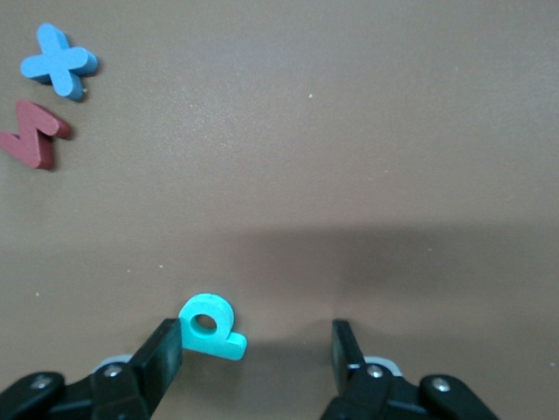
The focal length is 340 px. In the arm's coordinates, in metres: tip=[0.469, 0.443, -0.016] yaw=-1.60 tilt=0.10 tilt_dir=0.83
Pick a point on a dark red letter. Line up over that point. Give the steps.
Dark red letter: pixel (33, 136)
Going straight down, the gripper lands at: (259, 334)
Gap right in the image ~ -0.095 m
Gap up in the image ~ 0.094 m
Image right, in the arm's axes = (cos(yaw), sin(yaw)) = (cos(-1.60), sin(-1.60)) = (-0.029, -1.000)
Image up, in the arm's axes = (-sin(yaw), cos(yaw)) = (1.000, -0.029)
Move = gap right * image right + gap up * image up = -0.095 * (-0.029, -1.000) + 0.094 * (1.000, -0.029) = (0.097, 0.092) m
Goal = tip + move = (0.469, 0.443) + (0.097, 0.092) = (0.566, 0.535) m
Length of the move = sqrt(0.097**2 + 0.092**2) = 0.134 m
Lined up to begin with (within 0.02 m)? 0.134 >= 0.02, so no
